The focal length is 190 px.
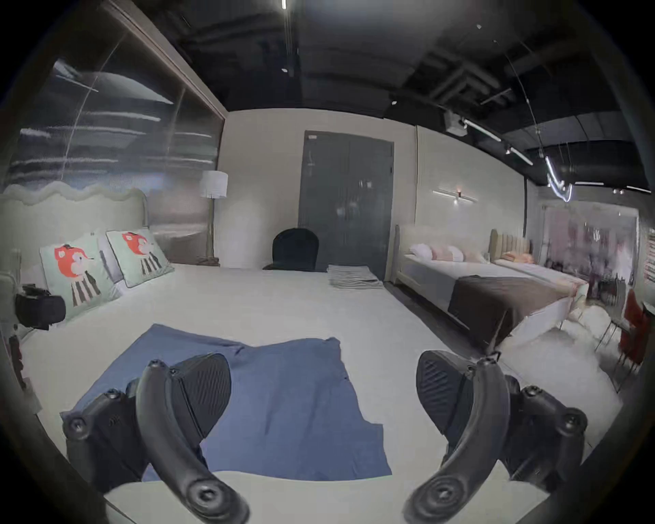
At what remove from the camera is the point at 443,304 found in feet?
5.447

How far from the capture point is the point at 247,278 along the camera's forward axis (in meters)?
1.099

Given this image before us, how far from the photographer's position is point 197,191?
2088mm

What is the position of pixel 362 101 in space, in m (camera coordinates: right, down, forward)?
(0.506, -2.367, 2.167)

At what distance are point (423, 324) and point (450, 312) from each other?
1.177 metres

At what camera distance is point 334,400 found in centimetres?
32.8

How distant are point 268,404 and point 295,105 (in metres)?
3.497

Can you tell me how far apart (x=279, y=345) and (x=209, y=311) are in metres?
0.361

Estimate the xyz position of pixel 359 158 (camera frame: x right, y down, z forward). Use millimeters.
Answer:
(483, -1601, 2679)

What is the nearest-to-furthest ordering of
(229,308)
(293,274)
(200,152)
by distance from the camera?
(229,308)
(293,274)
(200,152)

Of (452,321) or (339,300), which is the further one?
(452,321)

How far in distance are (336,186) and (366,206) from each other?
55.5cm

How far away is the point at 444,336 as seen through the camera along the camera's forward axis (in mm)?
1445

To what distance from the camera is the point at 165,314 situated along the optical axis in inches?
21.71

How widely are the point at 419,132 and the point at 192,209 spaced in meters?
3.727

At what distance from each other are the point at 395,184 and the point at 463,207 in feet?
4.763

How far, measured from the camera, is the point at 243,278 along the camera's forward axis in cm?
107.9

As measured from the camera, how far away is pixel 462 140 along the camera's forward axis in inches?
106.49

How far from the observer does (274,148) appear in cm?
252.7

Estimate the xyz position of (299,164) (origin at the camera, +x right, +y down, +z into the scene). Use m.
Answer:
(-0.413, -1.459, 2.620)

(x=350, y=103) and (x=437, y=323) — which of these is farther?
(x=350, y=103)

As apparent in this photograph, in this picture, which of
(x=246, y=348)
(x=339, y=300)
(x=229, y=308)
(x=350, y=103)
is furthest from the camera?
(x=350, y=103)

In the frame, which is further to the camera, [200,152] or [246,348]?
[200,152]
